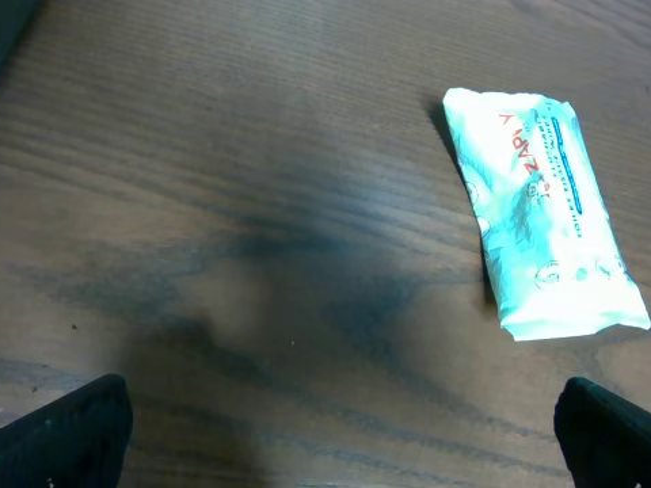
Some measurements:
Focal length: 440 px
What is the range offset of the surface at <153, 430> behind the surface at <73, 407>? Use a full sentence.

Seen from the camera, the surface at <153, 430> lies further off than the surface at <73, 407> by about 83 mm.

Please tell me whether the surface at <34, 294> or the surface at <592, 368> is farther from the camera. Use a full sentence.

Measured from the camera, the farther of the surface at <34, 294> and the surface at <592, 368> is the surface at <592, 368>.

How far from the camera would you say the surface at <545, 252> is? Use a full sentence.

The range from the camera to the surface at <545, 252> is 179 mm.

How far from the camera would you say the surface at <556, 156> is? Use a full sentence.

The camera is separated from the surface at <556, 156> by 192 mm.

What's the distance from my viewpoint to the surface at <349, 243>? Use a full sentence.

The range from the camera to the surface at <349, 243> is 200 mm.

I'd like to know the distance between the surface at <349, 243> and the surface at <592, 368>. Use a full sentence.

Between the surface at <349, 243> and the surface at <592, 368>, the distance is 131 mm.

